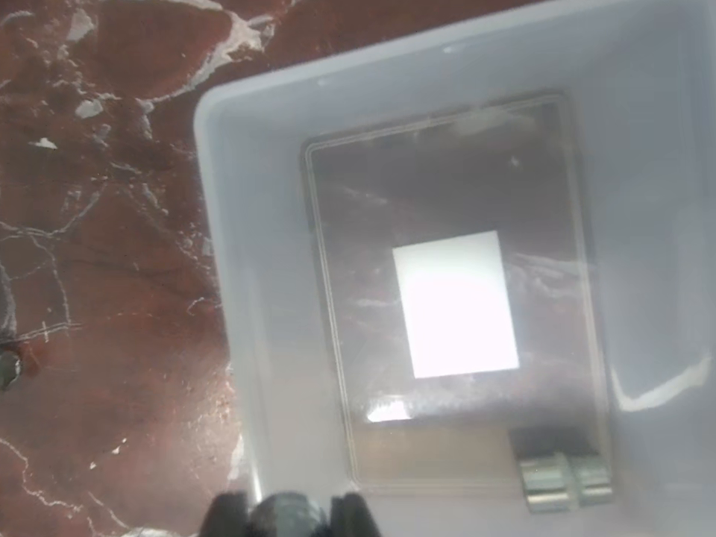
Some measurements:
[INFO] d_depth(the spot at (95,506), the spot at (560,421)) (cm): 3.5
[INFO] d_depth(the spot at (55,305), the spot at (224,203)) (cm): 9.1
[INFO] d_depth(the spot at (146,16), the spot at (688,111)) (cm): 7.2
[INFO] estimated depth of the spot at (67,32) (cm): 19.1
